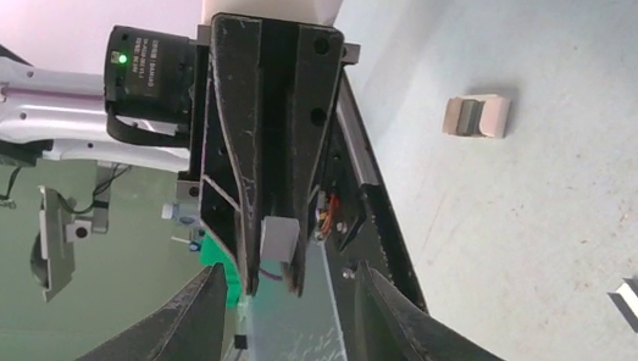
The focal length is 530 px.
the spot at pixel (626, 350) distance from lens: 27.7 cm
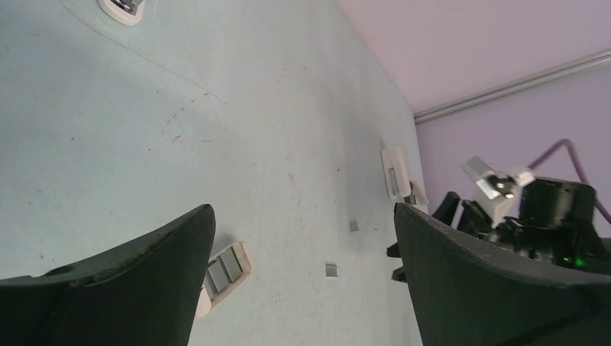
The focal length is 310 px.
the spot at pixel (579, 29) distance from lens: 69.8 cm
